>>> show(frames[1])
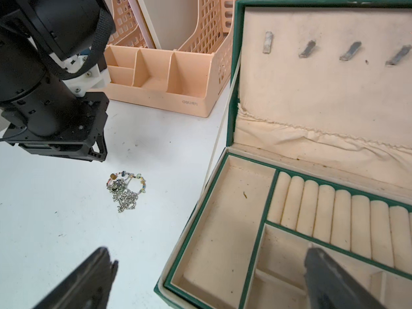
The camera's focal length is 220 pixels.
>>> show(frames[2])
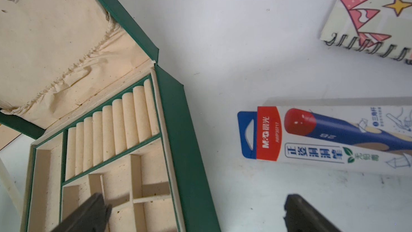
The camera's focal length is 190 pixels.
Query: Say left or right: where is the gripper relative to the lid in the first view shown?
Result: Left
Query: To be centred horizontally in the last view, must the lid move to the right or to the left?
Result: Right
